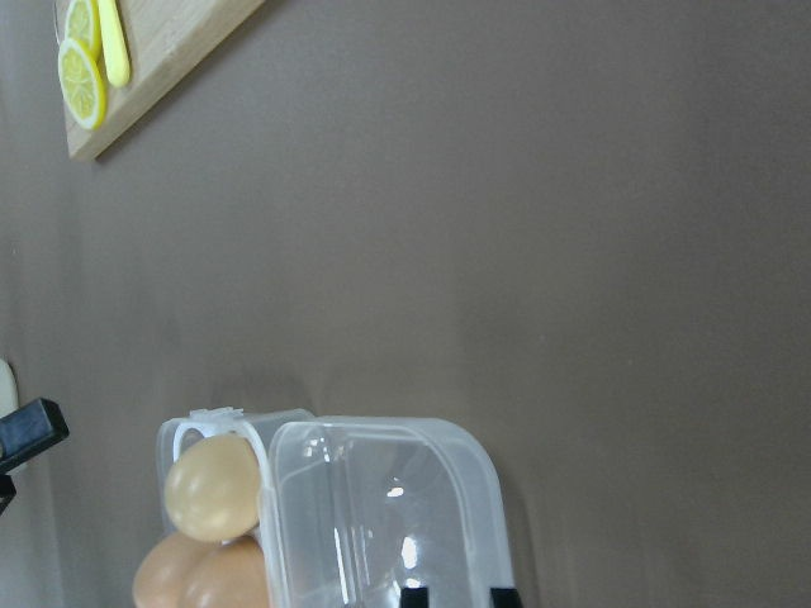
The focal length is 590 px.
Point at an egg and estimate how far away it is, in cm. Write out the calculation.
Pixel: (212, 481)
Edge pixels: (212, 437), (212, 540)
Size in the image = 540 − 437 = 103 px
Real size ≈ 4.0 cm
Distance = focal length × real size / size in the image = 590 × 4.0 / 103 = 22.9 cm
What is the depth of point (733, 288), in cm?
14.2
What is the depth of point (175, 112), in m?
0.349
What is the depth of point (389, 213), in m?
0.225
